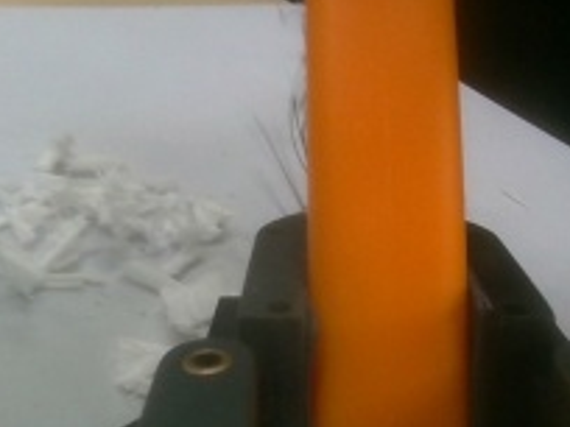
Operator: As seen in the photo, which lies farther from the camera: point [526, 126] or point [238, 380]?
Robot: point [526, 126]
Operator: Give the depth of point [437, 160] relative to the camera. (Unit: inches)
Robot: 3.2
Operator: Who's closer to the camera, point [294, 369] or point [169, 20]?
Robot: point [294, 369]
